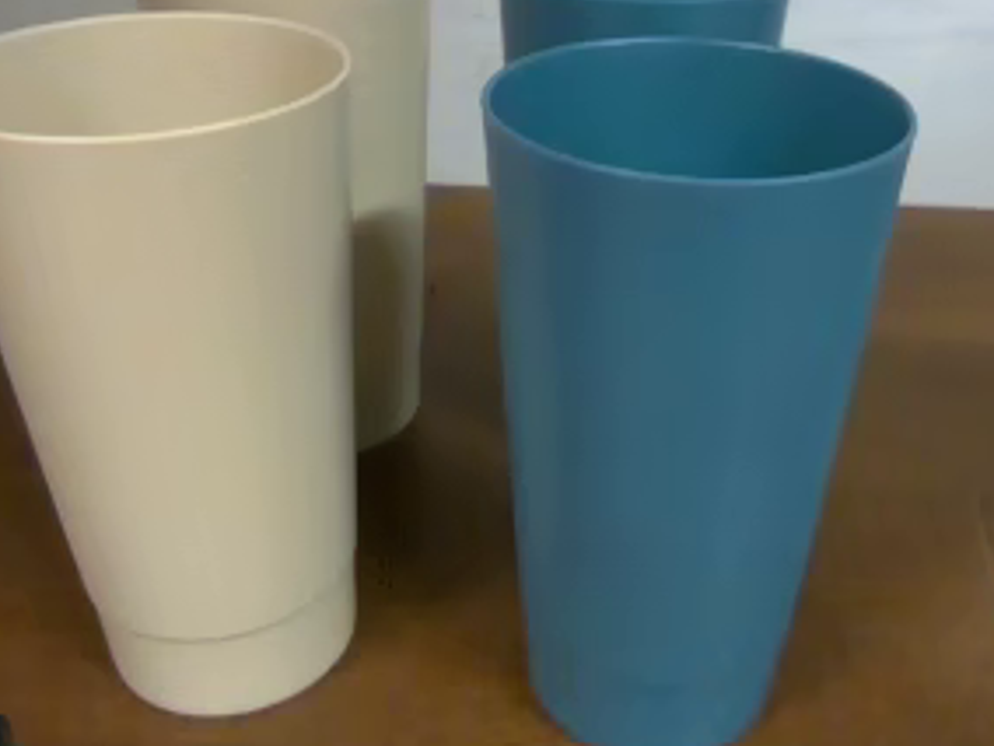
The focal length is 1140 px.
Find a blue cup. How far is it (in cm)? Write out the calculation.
Pixel: (635, 113)
Edges: (694, 38), (744, 730)
Size in pixels = √((744 - 694)² + (730 - 38)²) = 694 px
Physical size ≈ 17.7 cm
Depth = focal length · physical size / size in pixels = 1140 · 17.7 / 694 = 29.1 cm
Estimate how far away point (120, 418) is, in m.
0.248
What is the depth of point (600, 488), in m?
0.248
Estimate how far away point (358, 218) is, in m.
0.353
